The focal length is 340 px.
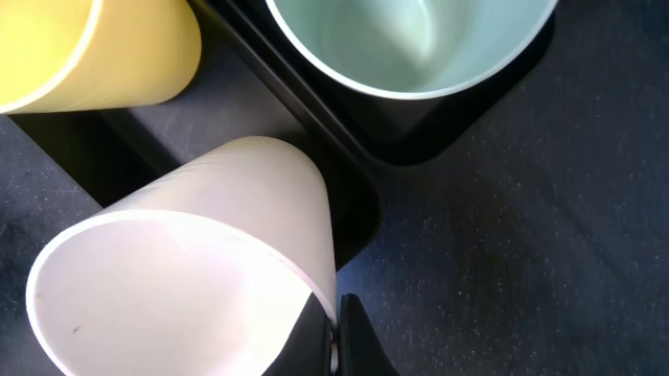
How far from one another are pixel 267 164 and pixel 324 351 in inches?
2.60

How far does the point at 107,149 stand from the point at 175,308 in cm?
9.7

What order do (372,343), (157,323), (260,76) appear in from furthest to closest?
(260,76)
(157,323)
(372,343)

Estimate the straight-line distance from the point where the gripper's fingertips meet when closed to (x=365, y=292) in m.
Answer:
0.08

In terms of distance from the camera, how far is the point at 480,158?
0.16 metres

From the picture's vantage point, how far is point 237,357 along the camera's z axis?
0.356ft

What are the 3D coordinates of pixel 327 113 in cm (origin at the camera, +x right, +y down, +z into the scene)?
(-0.2, -3.7, 16.3)

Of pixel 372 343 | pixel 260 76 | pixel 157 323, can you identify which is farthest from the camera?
pixel 260 76

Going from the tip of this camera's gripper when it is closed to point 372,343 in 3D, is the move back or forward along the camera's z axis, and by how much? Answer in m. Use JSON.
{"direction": "back", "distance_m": 0.026}

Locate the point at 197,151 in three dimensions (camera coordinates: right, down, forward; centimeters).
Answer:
(-6.5, -1.9, 16.4)

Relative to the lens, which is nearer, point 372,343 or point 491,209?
point 372,343

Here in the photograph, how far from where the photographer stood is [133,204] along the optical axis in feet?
0.24

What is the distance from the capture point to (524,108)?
16.3 cm

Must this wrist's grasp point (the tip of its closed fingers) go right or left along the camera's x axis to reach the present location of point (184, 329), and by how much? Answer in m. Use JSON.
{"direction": "left", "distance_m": 0.048}

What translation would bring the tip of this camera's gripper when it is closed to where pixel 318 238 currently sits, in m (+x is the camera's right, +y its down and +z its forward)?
(-0.004, -0.022, -0.004)

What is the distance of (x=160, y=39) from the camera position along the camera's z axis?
0.11 m

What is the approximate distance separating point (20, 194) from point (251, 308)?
141 mm

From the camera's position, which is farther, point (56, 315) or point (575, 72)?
point (575, 72)

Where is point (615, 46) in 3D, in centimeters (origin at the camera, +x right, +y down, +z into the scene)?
(13.5, -7.0, 16.3)

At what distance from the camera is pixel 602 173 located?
0.17 m

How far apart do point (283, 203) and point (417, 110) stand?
9.8cm

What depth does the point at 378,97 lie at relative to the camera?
16.3cm

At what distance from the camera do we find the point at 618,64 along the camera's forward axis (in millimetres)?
164

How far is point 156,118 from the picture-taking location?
0.16m

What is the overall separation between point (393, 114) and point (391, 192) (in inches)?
1.49

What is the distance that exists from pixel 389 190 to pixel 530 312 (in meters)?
0.10

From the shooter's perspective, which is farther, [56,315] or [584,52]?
[584,52]
